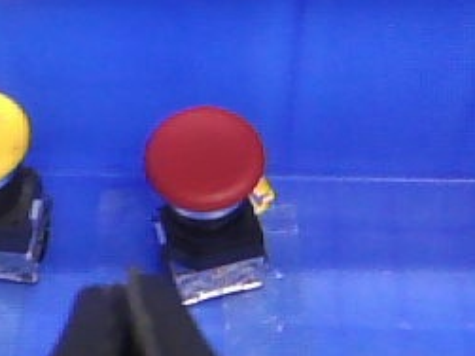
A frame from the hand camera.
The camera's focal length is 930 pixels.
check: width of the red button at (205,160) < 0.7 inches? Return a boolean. False
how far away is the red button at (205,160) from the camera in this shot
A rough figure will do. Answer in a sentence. The camera is 12 inches from the red button at (205,160).
